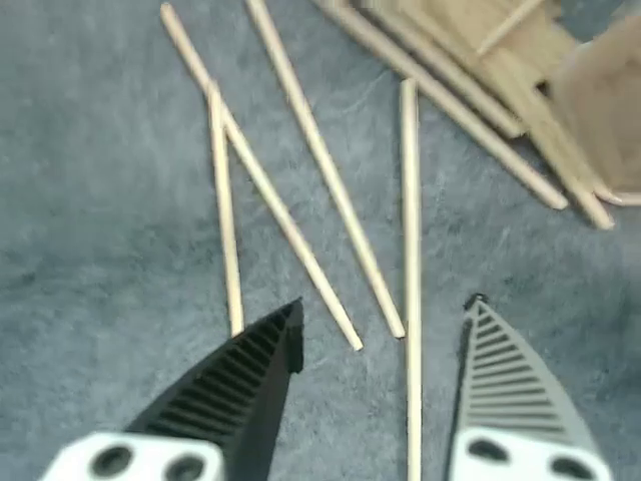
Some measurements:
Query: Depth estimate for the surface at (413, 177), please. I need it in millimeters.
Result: approx. 214 mm
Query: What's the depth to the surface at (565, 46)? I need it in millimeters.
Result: approx. 209 mm
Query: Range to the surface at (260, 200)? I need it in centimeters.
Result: approx. 22.4 cm
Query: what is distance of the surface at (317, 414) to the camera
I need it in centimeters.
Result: approx. 21.3 cm
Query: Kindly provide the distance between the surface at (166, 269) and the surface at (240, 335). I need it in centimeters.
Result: approx. 12.7 cm
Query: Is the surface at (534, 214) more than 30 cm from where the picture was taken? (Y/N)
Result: N
